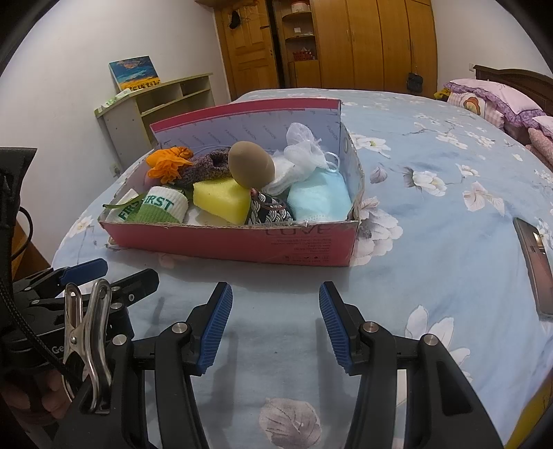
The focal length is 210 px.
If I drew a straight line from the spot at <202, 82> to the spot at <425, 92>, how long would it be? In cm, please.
~270.8 centimetres.
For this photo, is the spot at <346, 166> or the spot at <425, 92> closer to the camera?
The spot at <346, 166>.
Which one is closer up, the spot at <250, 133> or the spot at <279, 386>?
The spot at <279, 386>.
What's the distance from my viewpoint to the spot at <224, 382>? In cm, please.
~11.4 centimetres.
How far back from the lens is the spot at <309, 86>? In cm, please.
~232.3 centimetres.
